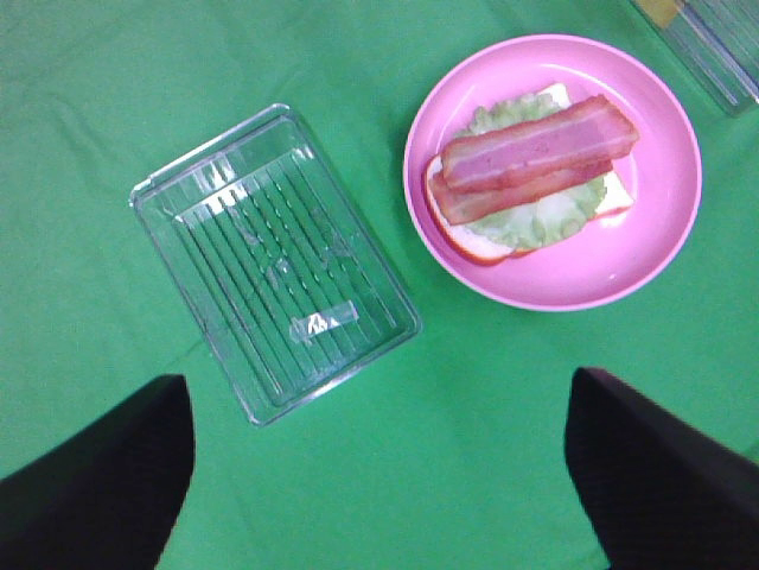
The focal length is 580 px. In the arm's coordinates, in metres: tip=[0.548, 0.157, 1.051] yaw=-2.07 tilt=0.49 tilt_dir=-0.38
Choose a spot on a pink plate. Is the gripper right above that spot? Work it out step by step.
Pink plate: at (586, 272)
Where the gripper would land: (394, 355)
Error right in the picture ≈ 0.141 m
Error up in the picture ≈ 0.062 m
Picture right, in the arm's axes = (cos(yaw), sin(yaw)) = (cos(-2.07), sin(-2.07)) = (-0.479, -0.878)
Picture up, in the arm's axes = (-sin(yaw), cos(yaw)) = (0.878, -0.479)
Move = error right * picture right + error up * picture up = 0.141 * (-0.479, -0.878) + 0.062 * (0.878, -0.479) = (-0.013, -0.153) m
Goal = tip + move = (0.548, 0.157) + (-0.013, -0.153) = (0.535, 0.004) m
Length of the move = sqrt((-0.013)^2 + (-0.153)^2) = 0.154 m
Lined up (within 0.02 m)? 0.154 >= 0.02, so no
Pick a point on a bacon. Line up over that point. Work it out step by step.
Bacon: at (588, 133)
Where the gripper would land: (394, 355)
Error right in the picture ≈ 0.137 m
Error up in the picture ≈ 0.158 m
Picture right, in the arm's axes = (cos(yaw), sin(yaw)) = (cos(-2.07), sin(-2.07)) = (-0.479, -0.878)
Picture up, in the arm's axes = (-sin(yaw), cos(yaw)) = (0.878, -0.479)
Move = error right * picture right + error up * picture up = 0.137 * (-0.479, -0.878) + 0.158 * (0.878, -0.479) = (0.073, -0.196) m
Goal = tip + move = (0.548, 0.157) + (0.073, -0.196) = (0.621, -0.039) m
Length of the move = sqrt(0.073^2 + (-0.196)^2) = 0.209 m
Lined up before moving (within 0.02 m)? 0.209 >= 0.02, so no
